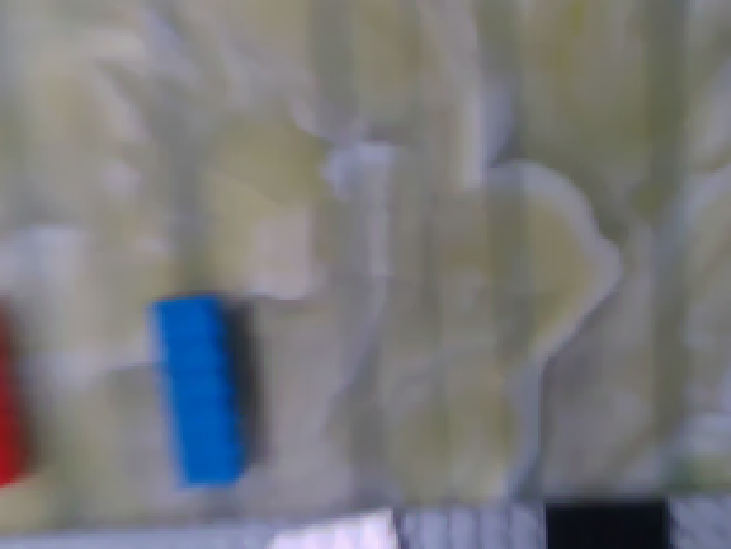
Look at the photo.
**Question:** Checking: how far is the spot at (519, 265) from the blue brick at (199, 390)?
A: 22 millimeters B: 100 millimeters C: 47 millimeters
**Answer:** B

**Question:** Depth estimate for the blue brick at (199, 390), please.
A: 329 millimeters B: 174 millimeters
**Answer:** A

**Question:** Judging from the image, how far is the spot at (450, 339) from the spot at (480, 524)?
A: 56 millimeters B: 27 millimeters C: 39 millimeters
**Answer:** A

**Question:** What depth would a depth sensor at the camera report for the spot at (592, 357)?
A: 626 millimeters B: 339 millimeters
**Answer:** B

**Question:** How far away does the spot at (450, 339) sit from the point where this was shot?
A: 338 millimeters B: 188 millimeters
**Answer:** A

